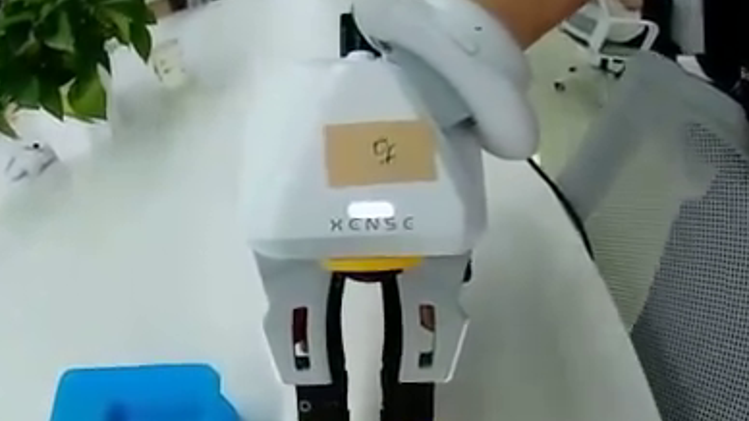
Okay, and how long is the tan paper sticker (cm)?
Answer:
2.5
